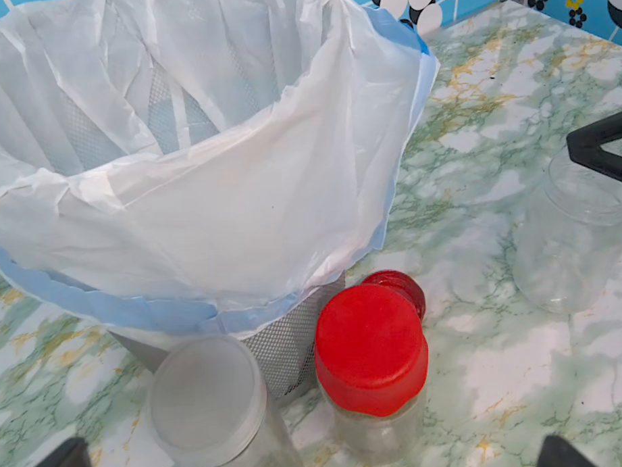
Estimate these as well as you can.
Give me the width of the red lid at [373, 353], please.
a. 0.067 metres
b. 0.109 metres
a. 0.067 metres
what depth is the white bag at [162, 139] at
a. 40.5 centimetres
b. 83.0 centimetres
a. 40.5 centimetres
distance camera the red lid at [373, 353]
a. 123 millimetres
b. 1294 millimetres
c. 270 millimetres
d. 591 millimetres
c. 270 millimetres
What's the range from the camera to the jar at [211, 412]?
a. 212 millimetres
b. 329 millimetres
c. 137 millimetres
a. 212 millimetres
